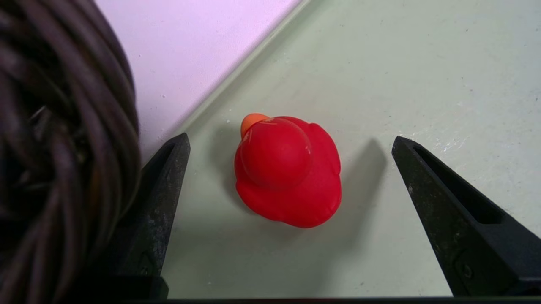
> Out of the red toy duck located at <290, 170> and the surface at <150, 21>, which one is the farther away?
Seen from the camera, of the red toy duck located at <290, 170> and the surface at <150, 21> the further one is the surface at <150, 21>.
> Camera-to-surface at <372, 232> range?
Seen from the camera, the surface at <372, 232> lies at a depth of 133 mm.
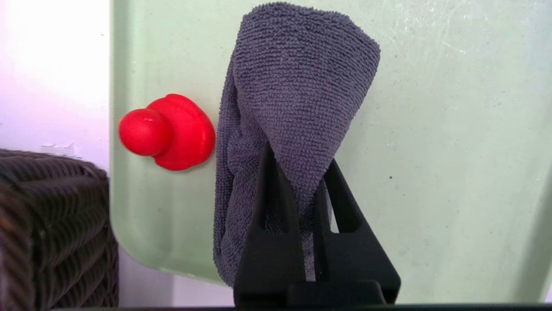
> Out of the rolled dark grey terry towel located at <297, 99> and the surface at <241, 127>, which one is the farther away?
Seen from the camera, of the rolled dark grey terry towel located at <297, 99> and the surface at <241, 127> the further one is the surface at <241, 127>.
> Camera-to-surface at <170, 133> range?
Seen from the camera, the surface at <170, 133> lies at a depth of 158 mm.
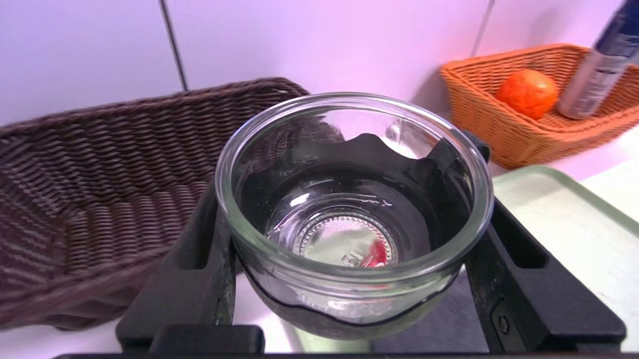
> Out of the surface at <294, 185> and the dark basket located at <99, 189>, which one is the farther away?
Seen from the camera, of the surface at <294, 185> and the dark basket located at <99, 189> the further one is the dark basket located at <99, 189>.
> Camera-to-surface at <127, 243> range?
Seen from the camera, the surface at <127, 243> lies at a depth of 307 mm.
